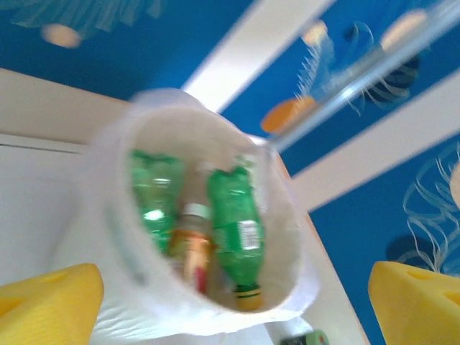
Q: Which vertical direction in the image is the yellow cap at <249, 301> from the green bottle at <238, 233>? Answer up or down.
A: down
Q: Could you check whether the yellow cap at <249, 301> is right or left of the gripper in this image?
A: right
